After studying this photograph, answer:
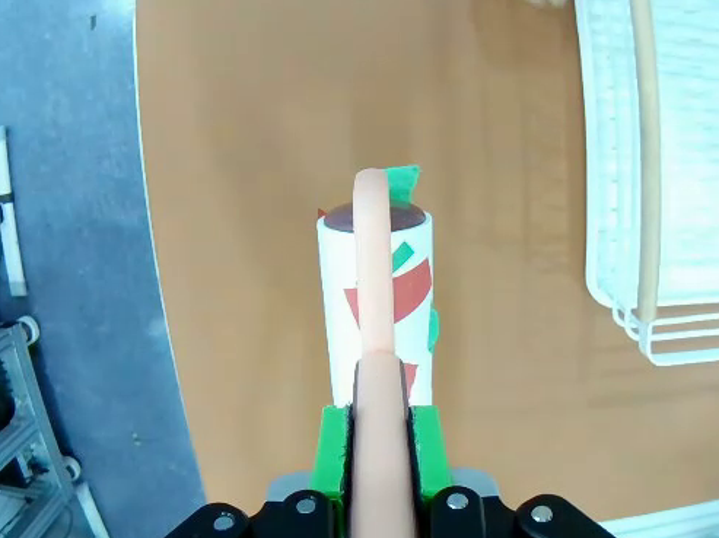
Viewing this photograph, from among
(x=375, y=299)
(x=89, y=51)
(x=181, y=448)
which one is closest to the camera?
(x=375, y=299)

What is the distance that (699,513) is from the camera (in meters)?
0.599

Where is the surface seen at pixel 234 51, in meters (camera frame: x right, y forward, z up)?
(-0.108, 0.421, 0.187)

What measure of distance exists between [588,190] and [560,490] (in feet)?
1.024

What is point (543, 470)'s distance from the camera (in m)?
0.494

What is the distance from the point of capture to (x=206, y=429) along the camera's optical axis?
0.506 m

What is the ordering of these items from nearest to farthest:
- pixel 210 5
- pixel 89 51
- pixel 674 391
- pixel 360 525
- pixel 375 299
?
pixel 360 525 < pixel 375 299 < pixel 210 5 < pixel 674 391 < pixel 89 51

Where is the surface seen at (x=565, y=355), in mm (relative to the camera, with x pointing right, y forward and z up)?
(192, 465, -79)

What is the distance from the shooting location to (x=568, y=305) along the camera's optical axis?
454 millimetres

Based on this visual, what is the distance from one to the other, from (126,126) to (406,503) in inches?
50.51

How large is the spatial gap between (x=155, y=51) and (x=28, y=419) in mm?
1242

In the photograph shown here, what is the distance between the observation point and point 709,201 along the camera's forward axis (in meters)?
0.417

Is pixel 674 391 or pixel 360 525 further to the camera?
pixel 674 391

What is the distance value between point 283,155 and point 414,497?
36.8cm

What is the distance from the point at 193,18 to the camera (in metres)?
0.415

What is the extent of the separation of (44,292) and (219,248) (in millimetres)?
1120

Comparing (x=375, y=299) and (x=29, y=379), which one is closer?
(x=375, y=299)

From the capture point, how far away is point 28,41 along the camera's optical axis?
113.1 cm

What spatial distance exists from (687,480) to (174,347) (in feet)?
1.895

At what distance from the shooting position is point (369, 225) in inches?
6.28

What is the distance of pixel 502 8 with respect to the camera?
0.398 meters

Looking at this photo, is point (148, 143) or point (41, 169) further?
point (41, 169)

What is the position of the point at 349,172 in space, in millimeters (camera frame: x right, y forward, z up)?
(-9, 440, 81)
